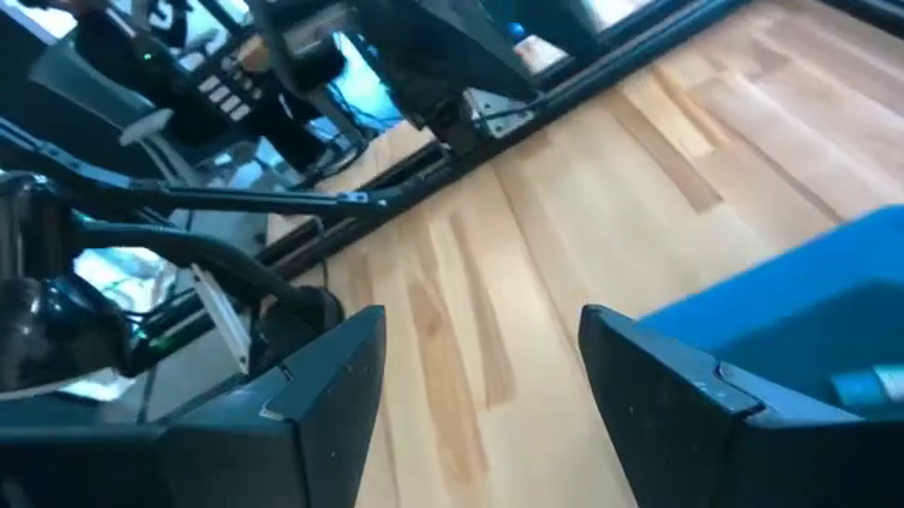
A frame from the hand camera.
the bin at [798, 311] L-R distance from jaws ... 23cm right.
fingertip plane to the bin at [798, 311] ... 18cm.
